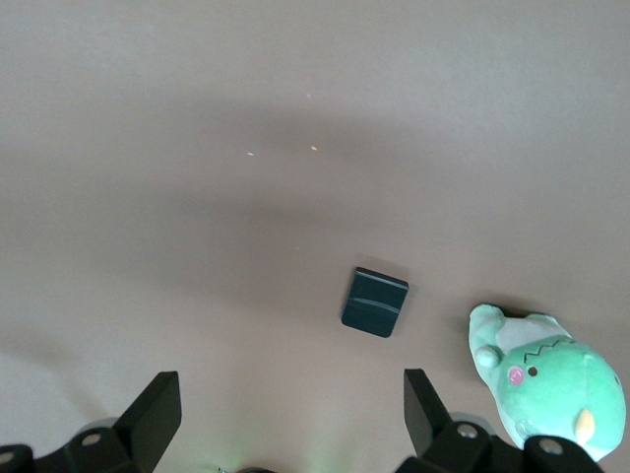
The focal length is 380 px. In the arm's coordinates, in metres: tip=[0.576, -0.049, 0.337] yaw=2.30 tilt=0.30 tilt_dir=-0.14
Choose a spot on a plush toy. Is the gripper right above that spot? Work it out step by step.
Plush toy: at (552, 386)
Going straight down, the gripper lands at: (367, 205)
Offset right in the picture ≈ 0.179 m
Offset up in the picture ≈ -0.118 m
Picture right, in the arm's axes = (cos(yaw), sin(yaw)) = (cos(2.30), sin(2.30)) = (-0.666, 0.746)
Picture up, in the arm's axes = (-sin(yaw), cos(yaw)) = (-0.746, -0.666)
Move = offset right × picture right + offset up × picture up = 0.179 × (-0.666, 0.746) + (-0.118) × (-0.746, -0.666) = (-0.031, 0.212) m
New position = tip + move = (0.576, -0.049) + (-0.031, 0.212) = (0.545, 0.163) m
Length of the move = √((-0.031)² + 0.212²) = 0.214 m
Lined up (within 0.02 m)? 0.214 ≥ 0.02, so no
